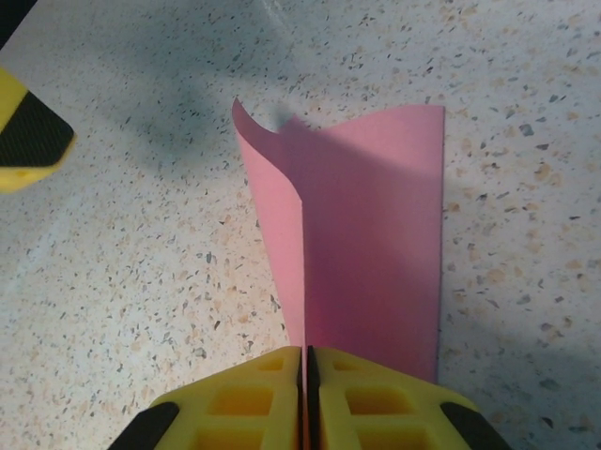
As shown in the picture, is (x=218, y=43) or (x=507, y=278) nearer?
(x=507, y=278)

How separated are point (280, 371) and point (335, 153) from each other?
9.3 centimetres

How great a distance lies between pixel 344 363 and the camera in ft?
0.259

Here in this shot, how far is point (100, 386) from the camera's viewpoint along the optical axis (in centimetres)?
15.7

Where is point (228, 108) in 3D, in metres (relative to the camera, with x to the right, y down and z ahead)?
(-0.038, -0.062, 0.189)

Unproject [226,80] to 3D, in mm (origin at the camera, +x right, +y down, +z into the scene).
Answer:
(-41, -81, 200)

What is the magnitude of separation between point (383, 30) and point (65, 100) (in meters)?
0.272

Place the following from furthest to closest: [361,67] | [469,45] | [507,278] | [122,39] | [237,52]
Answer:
[122,39]
[237,52]
[361,67]
[469,45]
[507,278]

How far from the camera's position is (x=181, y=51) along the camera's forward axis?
237 millimetres

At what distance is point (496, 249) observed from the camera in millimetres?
104

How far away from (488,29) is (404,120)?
0.147 ft

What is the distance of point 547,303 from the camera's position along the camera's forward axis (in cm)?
9.3

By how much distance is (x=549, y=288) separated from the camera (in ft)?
0.308

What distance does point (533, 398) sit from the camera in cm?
8.7

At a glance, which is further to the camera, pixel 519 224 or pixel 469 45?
pixel 469 45

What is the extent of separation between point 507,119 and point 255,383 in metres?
0.109

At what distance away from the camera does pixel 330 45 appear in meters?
0.170
